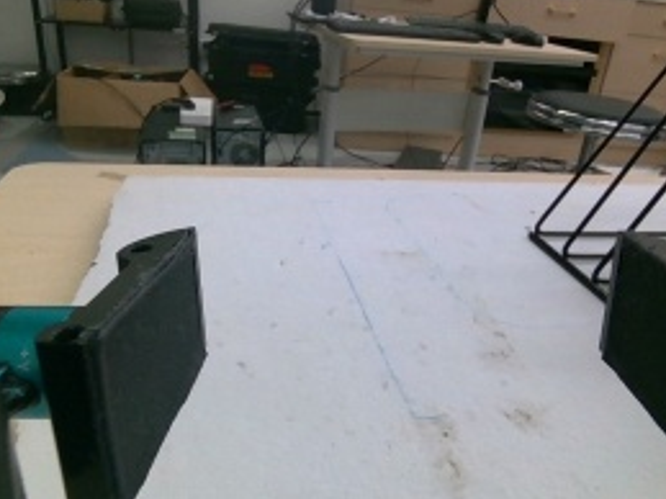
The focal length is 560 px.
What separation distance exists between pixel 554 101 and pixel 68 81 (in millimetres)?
1951

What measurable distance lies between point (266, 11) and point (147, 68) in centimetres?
69.8

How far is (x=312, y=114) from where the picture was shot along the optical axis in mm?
2777

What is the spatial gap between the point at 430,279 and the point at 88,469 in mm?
255

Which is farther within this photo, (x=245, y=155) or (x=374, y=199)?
(x=245, y=155)

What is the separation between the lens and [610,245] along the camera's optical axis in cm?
37.0

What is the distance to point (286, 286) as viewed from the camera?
0.294m

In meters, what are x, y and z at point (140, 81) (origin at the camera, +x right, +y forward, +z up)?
(-0.849, 2.466, 0.745)

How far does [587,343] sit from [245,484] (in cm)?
17.5

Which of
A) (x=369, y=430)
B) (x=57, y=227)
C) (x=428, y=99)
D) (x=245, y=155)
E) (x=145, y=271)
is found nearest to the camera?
(x=145, y=271)

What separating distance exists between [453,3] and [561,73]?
25.40 inches

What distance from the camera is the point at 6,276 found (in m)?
0.316

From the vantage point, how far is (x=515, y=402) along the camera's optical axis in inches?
8.84

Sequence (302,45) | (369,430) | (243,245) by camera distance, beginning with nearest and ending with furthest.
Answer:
(369,430)
(243,245)
(302,45)

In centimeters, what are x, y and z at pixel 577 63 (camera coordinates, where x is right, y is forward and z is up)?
(72.7, 161.6, 55.4)

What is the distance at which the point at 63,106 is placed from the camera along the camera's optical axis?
2350 mm

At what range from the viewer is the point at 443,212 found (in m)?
0.401

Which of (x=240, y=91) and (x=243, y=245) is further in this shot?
(x=240, y=91)

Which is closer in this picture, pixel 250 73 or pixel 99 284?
pixel 99 284

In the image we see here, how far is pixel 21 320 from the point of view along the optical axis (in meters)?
0.080

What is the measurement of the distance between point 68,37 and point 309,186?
9.930 ft

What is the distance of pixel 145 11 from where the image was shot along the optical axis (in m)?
2.710

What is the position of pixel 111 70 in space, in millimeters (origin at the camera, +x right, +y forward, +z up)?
(-1017, 2576, 825)
